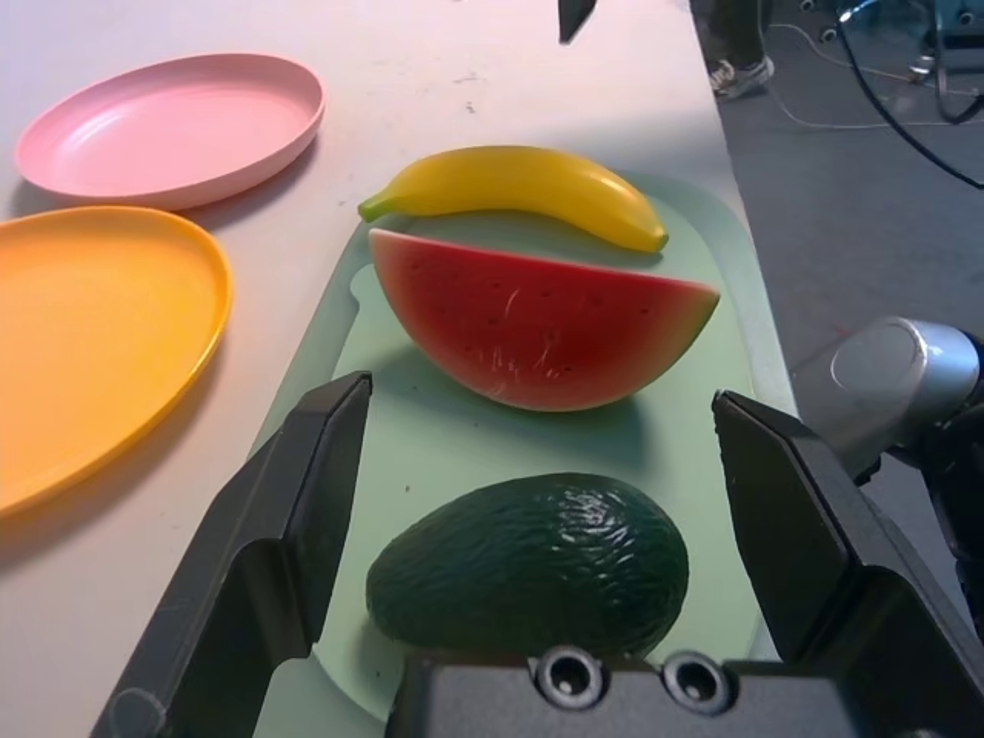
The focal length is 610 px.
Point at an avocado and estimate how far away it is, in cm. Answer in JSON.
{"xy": [531, 561], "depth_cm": 15.2}
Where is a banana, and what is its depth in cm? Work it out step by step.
Pixel: (515, 185)
Edges: (394, 178), (651, 206)
Apparent span = sqrt((651 - 394)^2 + (206 - 178)^2) = 259 px
Physical span ≈ 14.4 cm
Distance = focal length * physical span / apparent span = 610 * 14.4 / 259 = 33.9 cm
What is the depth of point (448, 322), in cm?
23.5
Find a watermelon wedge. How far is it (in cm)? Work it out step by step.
Pixel: (541, 319)
Edges: (392, 309), (681, 357)
Apparent span = sqrt((681 - 392)^2 + (357 - 309)^2) = 293 px
Physical span ≈ 11.3 cm
Distance = focal length * physical span / apparent span = 610 * 11.3 / 293 = 23.5 cm
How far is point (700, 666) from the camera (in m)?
0.060
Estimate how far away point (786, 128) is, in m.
1.918
